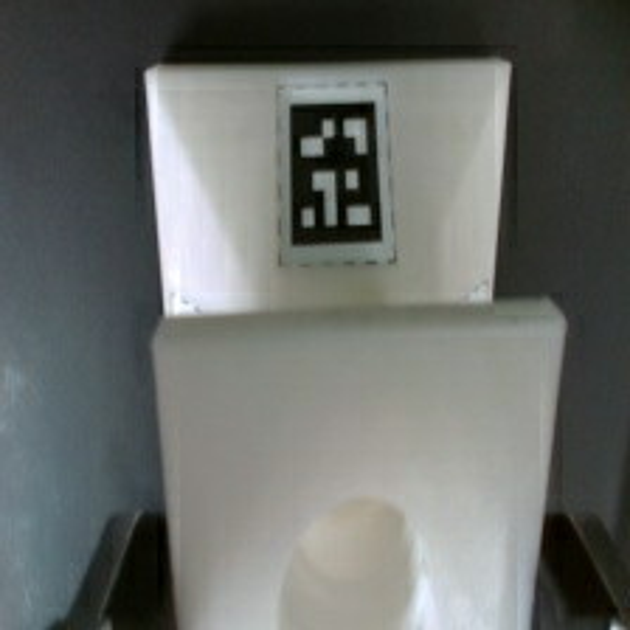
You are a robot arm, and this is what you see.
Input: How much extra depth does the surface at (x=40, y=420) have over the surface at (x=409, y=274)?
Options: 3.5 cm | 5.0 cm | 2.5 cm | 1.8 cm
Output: 3.5 cm
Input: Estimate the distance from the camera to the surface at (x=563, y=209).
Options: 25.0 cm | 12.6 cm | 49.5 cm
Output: 12.6 cm
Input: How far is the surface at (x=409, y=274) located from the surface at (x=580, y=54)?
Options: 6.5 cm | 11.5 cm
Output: 6.5 cm
